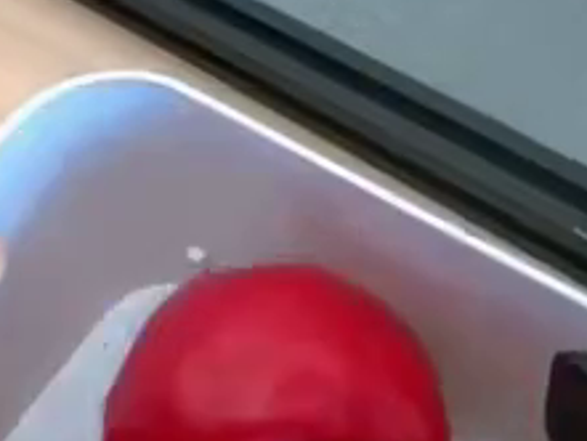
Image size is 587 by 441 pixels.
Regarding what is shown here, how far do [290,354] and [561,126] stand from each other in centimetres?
123.7

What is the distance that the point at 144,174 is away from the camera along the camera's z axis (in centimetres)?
18.3

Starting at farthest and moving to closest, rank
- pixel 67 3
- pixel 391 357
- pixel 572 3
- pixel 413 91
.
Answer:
pixel 572 3 > pixel 67 3 > pixel 413 91 > pixel 391 357

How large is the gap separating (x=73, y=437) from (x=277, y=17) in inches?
5.30

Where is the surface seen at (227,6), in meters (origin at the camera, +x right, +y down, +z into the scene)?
(-0.021, -0.065, 0.261)

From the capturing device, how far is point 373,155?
0.830 feet

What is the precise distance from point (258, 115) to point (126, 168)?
87mm

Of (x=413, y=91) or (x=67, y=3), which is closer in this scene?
(x=413, y=91)

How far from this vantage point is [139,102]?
168mm

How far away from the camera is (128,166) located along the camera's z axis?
181 millimetres

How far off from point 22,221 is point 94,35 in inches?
4.85

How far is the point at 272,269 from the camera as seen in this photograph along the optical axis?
17.0 centimetres

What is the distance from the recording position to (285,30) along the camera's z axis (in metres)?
0.255

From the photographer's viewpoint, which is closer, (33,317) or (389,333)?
(389,333)

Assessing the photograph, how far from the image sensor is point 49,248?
187 mm

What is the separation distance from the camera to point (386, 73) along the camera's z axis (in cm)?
24.9

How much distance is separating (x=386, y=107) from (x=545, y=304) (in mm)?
106

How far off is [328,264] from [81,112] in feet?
0.194

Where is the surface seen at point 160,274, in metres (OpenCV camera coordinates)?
(-0.035, 0.014, 0.222)

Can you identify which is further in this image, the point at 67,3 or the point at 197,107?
the point at 67,3

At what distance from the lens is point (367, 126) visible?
0.244 m

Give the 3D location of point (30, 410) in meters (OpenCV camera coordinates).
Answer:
(-0.068, 0.049, 0.214)

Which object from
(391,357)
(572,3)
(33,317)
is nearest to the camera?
(391,357)
